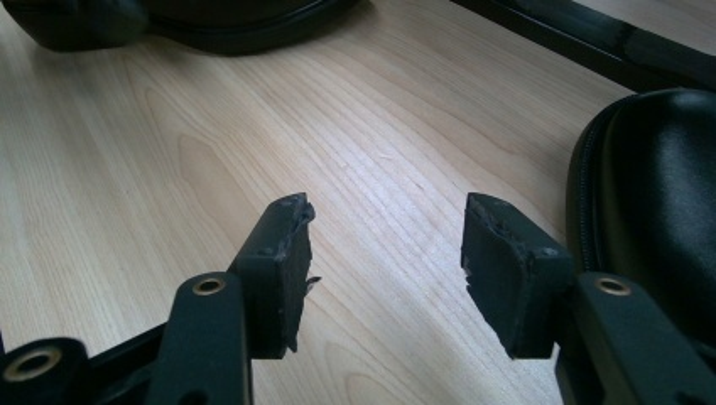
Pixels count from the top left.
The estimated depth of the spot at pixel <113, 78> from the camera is 26.7 cm.
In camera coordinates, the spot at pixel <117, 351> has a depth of 6.3 cm.
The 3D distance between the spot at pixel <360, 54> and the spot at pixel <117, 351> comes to 21.8 cm.
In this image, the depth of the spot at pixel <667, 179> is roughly 12.3 cm.
